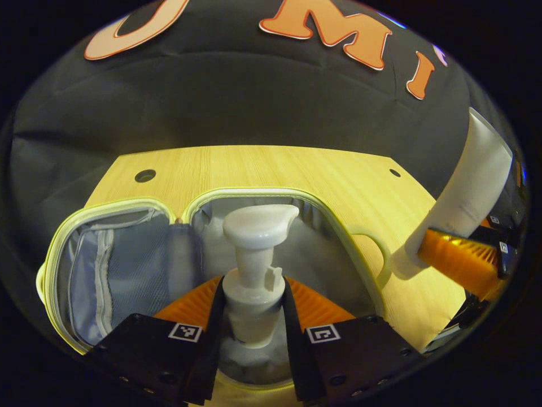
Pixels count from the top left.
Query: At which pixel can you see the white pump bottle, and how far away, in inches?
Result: (256, 271), 3.7 inches
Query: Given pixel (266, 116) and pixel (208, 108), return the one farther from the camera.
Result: Looks like pixel (266, 116).
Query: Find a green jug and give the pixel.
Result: There isn't a green jug in this view.
